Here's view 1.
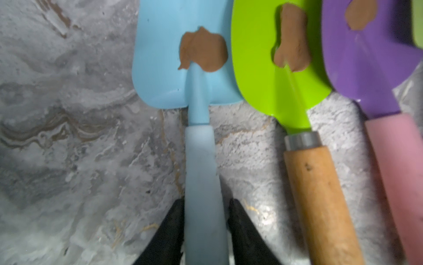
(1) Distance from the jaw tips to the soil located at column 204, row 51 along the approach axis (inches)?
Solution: 1.6 inches
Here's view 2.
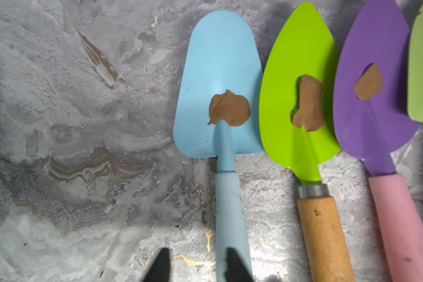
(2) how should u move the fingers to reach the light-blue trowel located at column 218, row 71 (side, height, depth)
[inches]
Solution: 0.5 inches right, 3.1 inches up, 3.2 inches forward
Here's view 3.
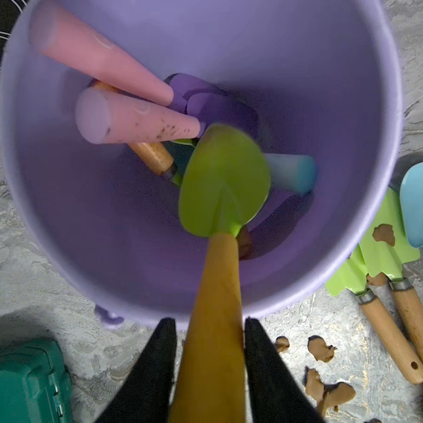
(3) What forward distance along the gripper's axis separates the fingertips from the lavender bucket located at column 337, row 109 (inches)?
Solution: 3.5 inches
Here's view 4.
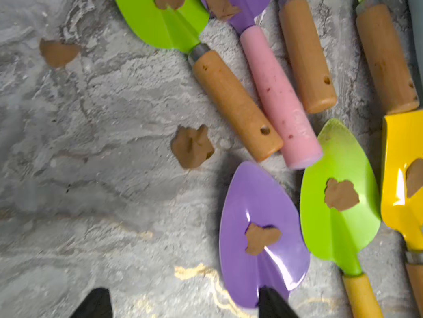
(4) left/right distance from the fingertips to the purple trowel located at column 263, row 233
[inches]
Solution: 2.2 inches right
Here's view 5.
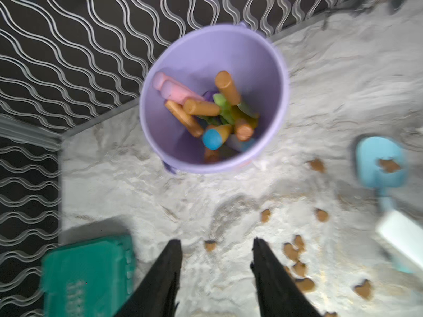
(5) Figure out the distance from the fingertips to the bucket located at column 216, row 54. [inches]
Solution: 11.1 inches
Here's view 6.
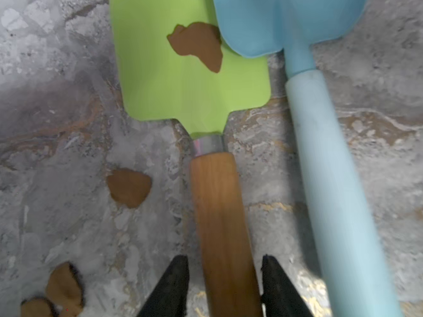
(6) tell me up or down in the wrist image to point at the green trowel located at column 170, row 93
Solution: Up
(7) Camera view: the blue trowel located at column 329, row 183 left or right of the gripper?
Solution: Right
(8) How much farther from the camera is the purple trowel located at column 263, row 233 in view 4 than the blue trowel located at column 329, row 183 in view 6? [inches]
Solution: 4.5 inches
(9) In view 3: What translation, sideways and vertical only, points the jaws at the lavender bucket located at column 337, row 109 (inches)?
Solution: 3.0 inches right, 2.7 inches up
